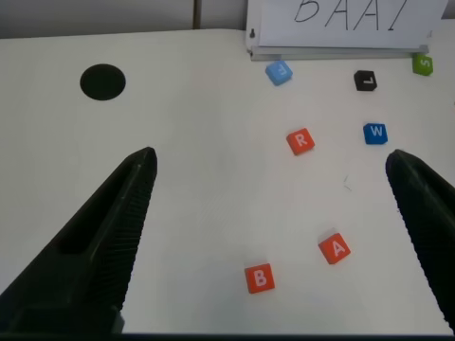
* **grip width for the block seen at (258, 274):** 1.3 in
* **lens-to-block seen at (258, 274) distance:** 14.4 in
